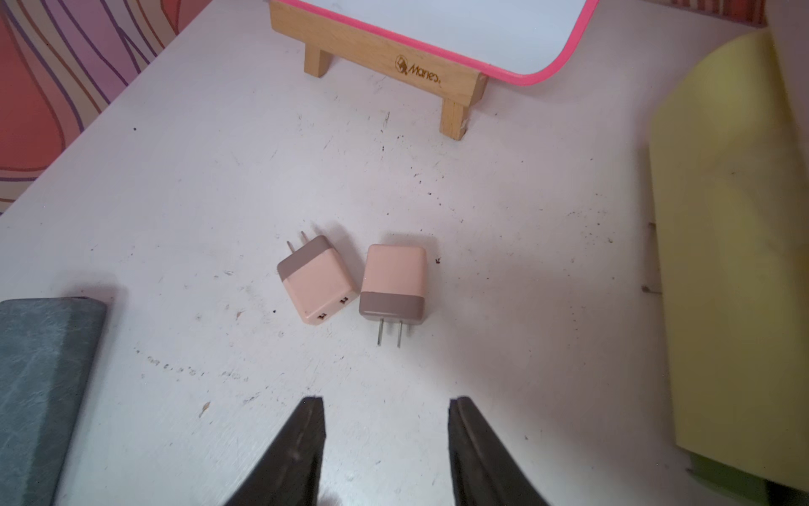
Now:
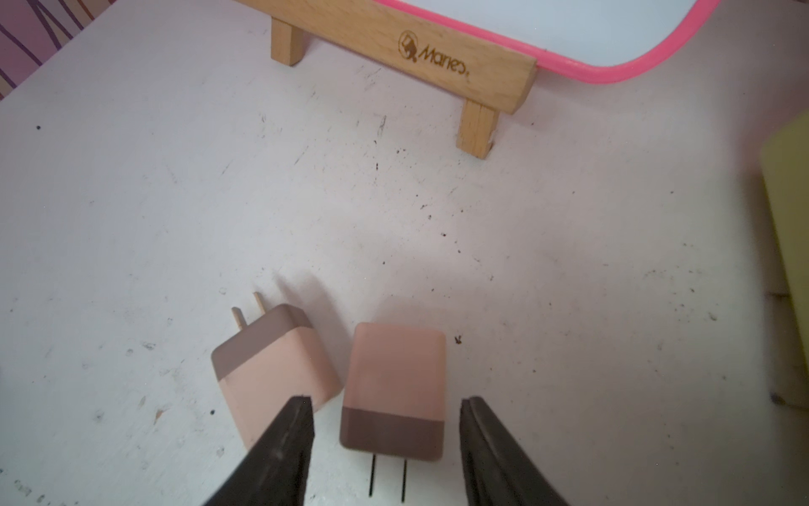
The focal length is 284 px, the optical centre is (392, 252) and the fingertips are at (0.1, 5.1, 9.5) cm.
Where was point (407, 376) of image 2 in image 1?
[401, 273]
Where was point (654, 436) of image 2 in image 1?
[563, 314]
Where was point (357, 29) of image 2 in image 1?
[368, 53]
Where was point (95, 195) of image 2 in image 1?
[180, 175]
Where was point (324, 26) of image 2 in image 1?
[345, 51]
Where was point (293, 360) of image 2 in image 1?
[329, 266]
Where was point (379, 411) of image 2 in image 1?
[384, 292]
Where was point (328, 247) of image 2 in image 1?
[348, 205]
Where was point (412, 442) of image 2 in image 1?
[405, 308]
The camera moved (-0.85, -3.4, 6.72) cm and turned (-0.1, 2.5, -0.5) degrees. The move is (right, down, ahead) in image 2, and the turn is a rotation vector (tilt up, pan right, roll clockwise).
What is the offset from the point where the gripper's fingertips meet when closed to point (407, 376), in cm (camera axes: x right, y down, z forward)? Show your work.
Match in image 1: (401, 273)
Lens distortion: small
Corrected for the turn = (401, 273) rotated by (0.1, -2.5, 0.5) degrees = (388, 273)
Parallax in y = 273 - 376 = -103 px
Pixels from centre = 273 - 252 = 21 px
Depth = (focal length * move down - pixels from centre * move ahead) / parallax = (284 * (-3.4) - 21 * 6.72) / (-103) = (-965.6 - 141.12) / (-103) = -1106.72 / (-103) = 10.7 cm
Right of the camera: about 0.6 cm
Down from the camera: about 4.4 cm
Offset = (right, down, depth) - fingertips = (0.6, 4.4, 10.7) - (0.1, 5.1, 9.5) = (0.5, -0.7, 1.2) cm
Between the fingers? maybe
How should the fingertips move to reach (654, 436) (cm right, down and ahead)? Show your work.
Match in image 1: (563, 314)
Lens distortion: small
Corrected for the turn = (563, 314) rotated by (0.1, -2.5, 0.5) degrees = (546, 313)
Parallax in y = 313 - 436 = -123 px
Pixels from centre = 313 - 252 = 61 px
Depth = (focal length * move down - pixels from centre * move ahead) / parallax = (284 * (-3.4) - 61 * 6.72) / (-123) = (-965.6 - 409.92) / (-123) = -1375.52 / (-123) = 11.2 cm
Right of the camera: about 10.4 cm
Down from the camera: about 6.8 cm
Offset = (right, down, depth) - fingertips = (10.4, 6.8, 11.2) - (0.1, 5.1, 9.5) = (10.3, 1.7, 1.7) cm
Between the fingers? no
